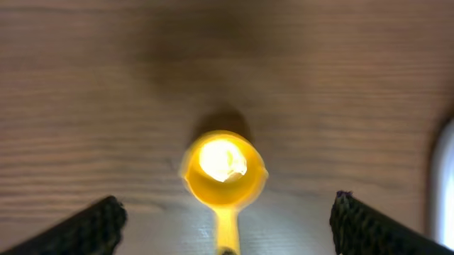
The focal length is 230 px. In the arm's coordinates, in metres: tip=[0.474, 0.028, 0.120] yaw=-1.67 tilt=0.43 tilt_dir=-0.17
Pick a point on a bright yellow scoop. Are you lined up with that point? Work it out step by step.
Bright yellow scoop: at (224, 173)
Where the gripper would land: (223, 160)
Offset right in the image ≈ 0.001 m
Offset up in the image ≈ -0.013 m
Image right, in the arm's axes = (cos(yaw), sin(yaw)) = (cos(-1.67), sin(-1.67)) = (-0.099, -0.995)
Image up, in the arm's axes = (-sin(yaw), cos(yaw)) = (0.995, -0.099)
Move = offset right × image right + offset up × image up = 0.001 × (-0.099, -0.995) + (-0.013) × (0.995, -0.099) = (-0.013, 0.000) m
Target = tip + move = (0.474, 0.028) + (-0.013, 0.000) = (0.461, 0.028) m
Distance to move = √((-0.013)² + 0.000²) = 0.013 m
Lined up (within 0.02 m)? 0.013 < 0.02, so yes
